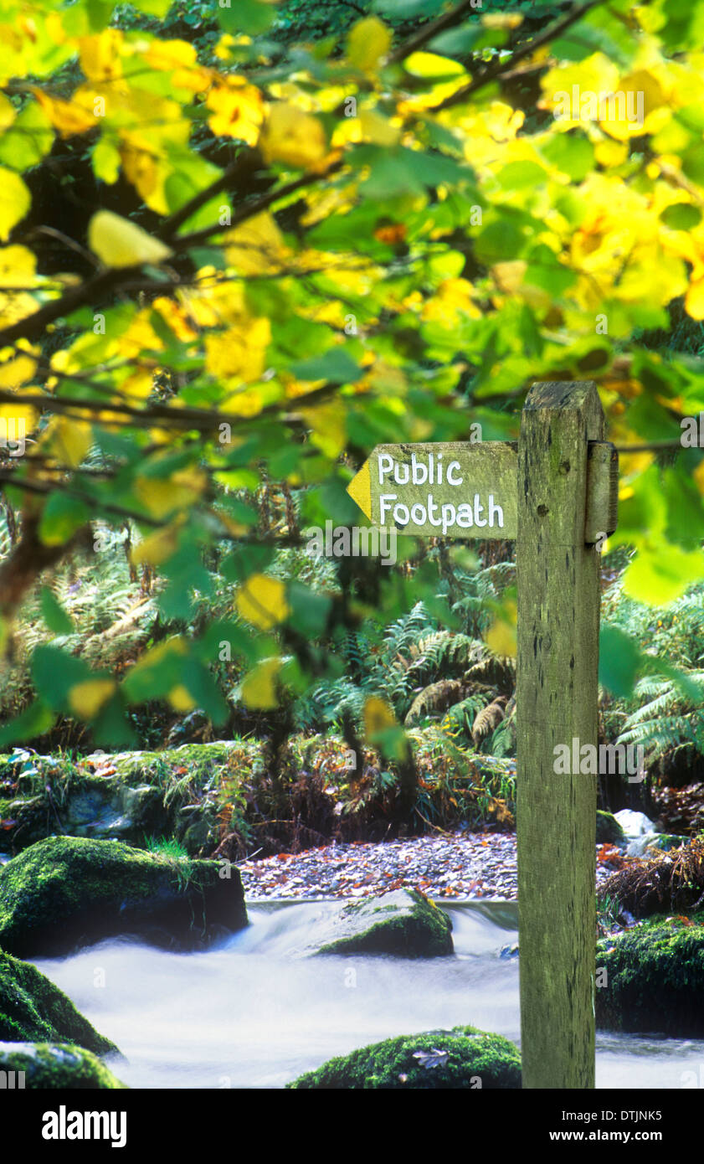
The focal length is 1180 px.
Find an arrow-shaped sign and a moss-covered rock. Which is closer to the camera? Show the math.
Arrow-shaped sign: pixel (468, 489), depth ≈ 181.7 cm
Moss-covered rock: pixel (423, 1064), depth ≈ 242.4 cm
Compare the depths: 181.7 < 242.4
Closer to the camera: arrow-shaped sign
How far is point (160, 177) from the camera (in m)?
1.465
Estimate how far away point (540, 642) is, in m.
1.752
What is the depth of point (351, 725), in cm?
358.3
